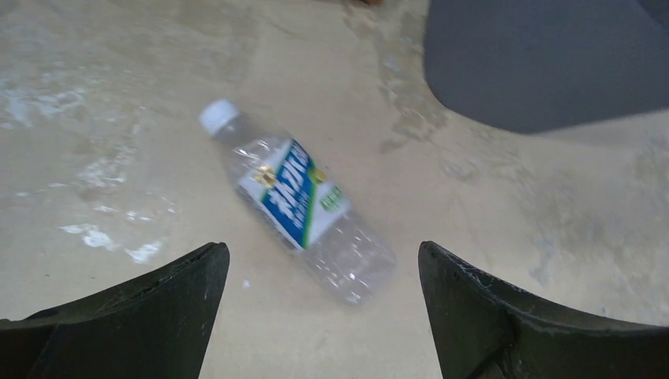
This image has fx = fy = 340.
<question>If the gripper must move away from the white cap at (x=219, y=114), should it shift left or right in this view?
(A) left
(B) right</question>
<answer>(B)</answer>
<question>Looking at this photo directly, which side of the picture is the white cap at (x=219, y=114) on, right or left?
(A) right
(B) left</question>
<answer>(B)</answer>
